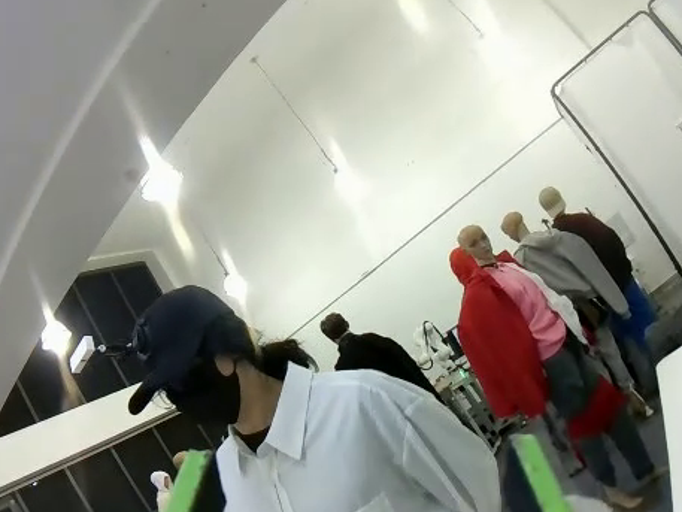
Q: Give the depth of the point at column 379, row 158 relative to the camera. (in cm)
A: ~609.2 cm.
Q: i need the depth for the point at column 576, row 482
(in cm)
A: ~280.7 cm.
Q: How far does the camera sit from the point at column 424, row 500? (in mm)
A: ~787 mm.
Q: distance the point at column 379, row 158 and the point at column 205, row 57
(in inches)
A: ~172.4 in.
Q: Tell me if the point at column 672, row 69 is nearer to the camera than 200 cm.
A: No.
